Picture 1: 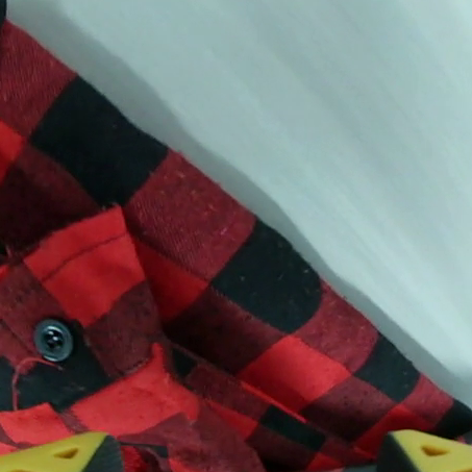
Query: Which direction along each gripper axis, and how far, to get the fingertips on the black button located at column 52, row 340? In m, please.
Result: Go 0.054 meters to the left, 0.010 meters up and 0.032 meters forward.
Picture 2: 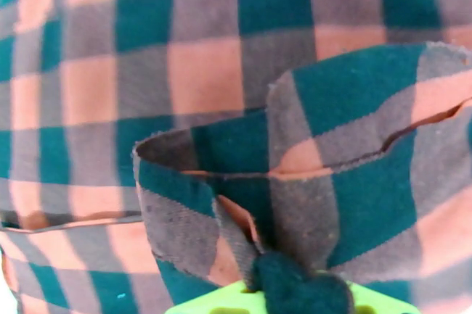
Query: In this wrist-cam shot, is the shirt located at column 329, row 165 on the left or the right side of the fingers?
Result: Right, I think.
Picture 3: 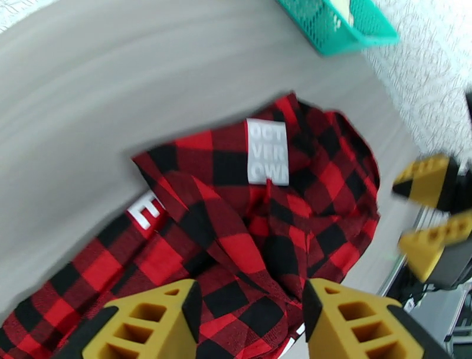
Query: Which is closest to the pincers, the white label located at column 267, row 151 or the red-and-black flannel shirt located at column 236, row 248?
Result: The answer is the red-and-black flannel shirt.
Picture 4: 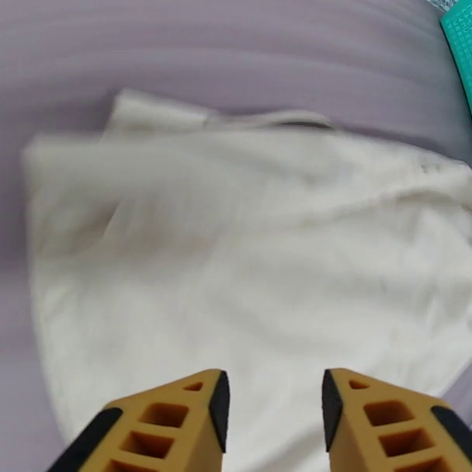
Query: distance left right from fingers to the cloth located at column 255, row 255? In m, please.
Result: 0.008 meters to the left.
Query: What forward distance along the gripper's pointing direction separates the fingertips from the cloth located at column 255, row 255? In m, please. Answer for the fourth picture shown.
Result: 0.110 meters in the pointing direction.
